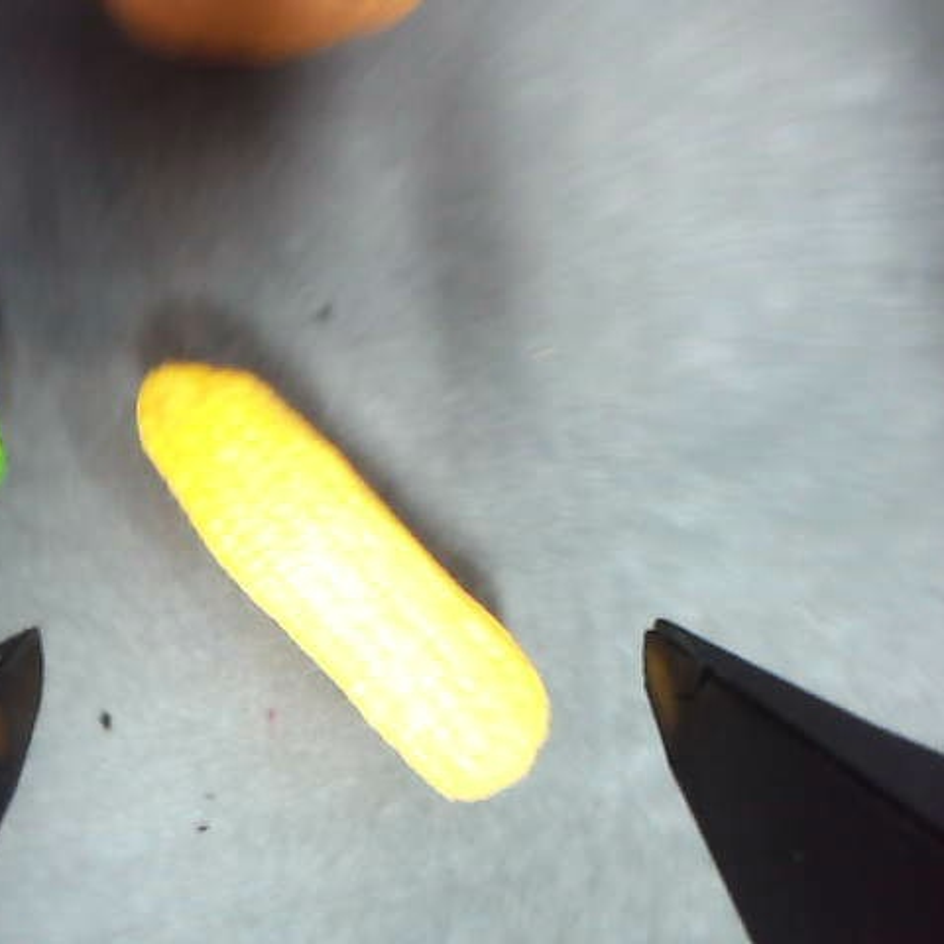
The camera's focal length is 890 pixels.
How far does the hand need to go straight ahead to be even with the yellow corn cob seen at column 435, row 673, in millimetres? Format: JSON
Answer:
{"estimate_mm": 65}
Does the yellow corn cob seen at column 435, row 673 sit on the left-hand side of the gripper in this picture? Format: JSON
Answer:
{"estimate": false}
